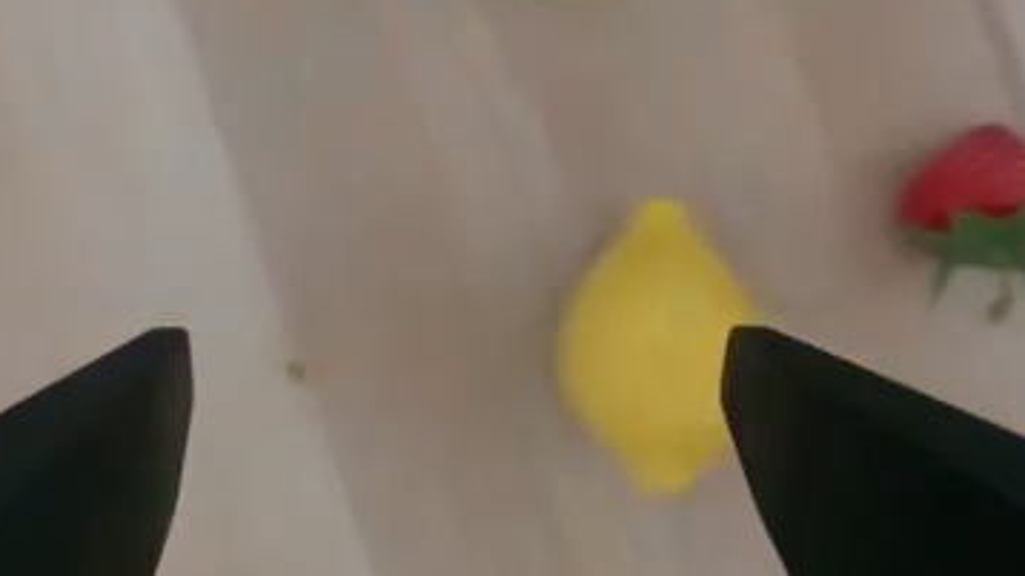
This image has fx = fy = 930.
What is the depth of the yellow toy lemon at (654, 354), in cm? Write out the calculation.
Physical size ≈ 4.6 cm
Edge pixels: (581, 420), (738, 281)
Size in pixels = √((738 - 581)² + (420 - 281)²) = 210 px
Depth = focal length × physical size / size in pixels = 930 × 4.6 / 210 = 20.4 cm
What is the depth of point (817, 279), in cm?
22.2
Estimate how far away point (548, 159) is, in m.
0.23
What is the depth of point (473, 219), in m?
0.23
